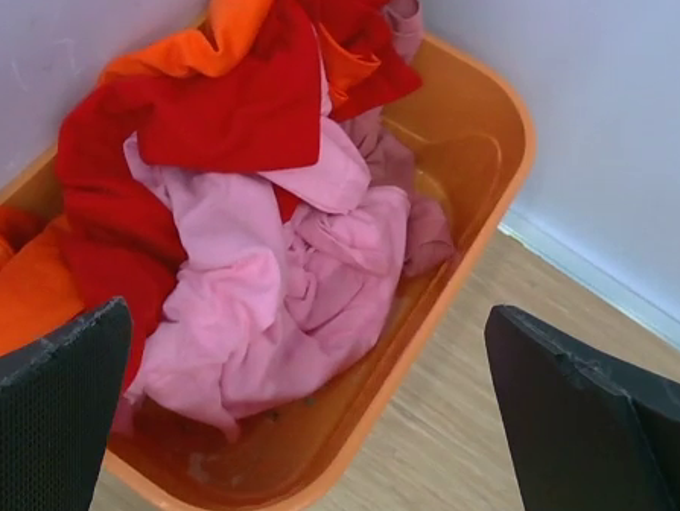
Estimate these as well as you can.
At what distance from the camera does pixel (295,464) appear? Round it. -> 18 inches
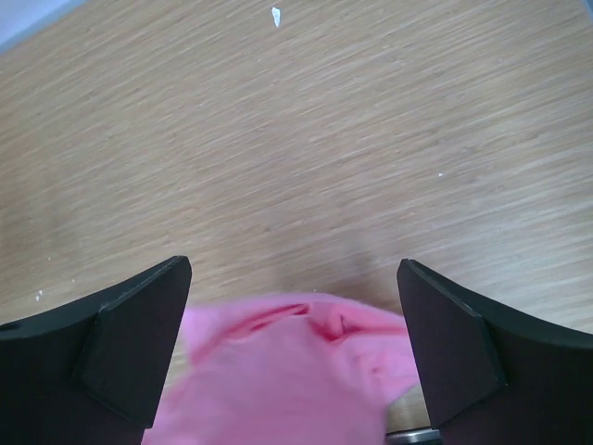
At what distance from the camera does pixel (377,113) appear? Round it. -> 16 inches
